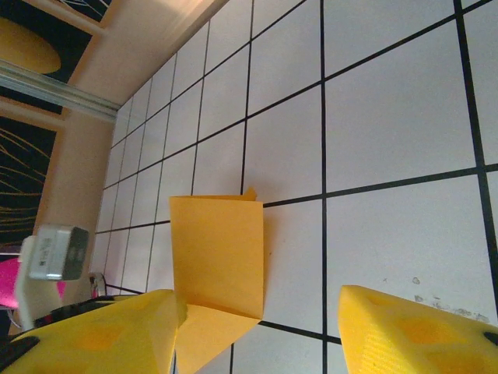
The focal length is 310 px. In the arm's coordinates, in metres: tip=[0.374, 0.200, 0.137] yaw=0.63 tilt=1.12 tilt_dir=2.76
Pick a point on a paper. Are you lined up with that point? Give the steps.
Paper: pixel (216, 230)
Where the gripper would land if it went straight down: (422, 308)
Error right in the picture ≈ -0.138 m
Error up in the picture ≈ 0.069 m
Picture right, in the arm's axes = (cos(yaw), sin(yaw)) = (cos(0.63), sin(0.63)) = (0.808, 0.589)
Picture up, in the arm's axes = (-sin(yaw), cos(yaw)) = (-0.589, 0.808)
Move = error right * picture right + error up * picture up = -0.138 * (0.808, 0.589) + 0.069 * (-0.589, 0.808) = (-0.152, -0.026) m
Target = tip + move = (0.374, 0.200) + (-0.152, -0.026) = (0.222, 0.174) m
Length of the move = sqrt((-0.152)^2 + (-0.026)^2) = 0.154 m
Lined up (within 0.02 m)? 0.154 >= 0.02, so no
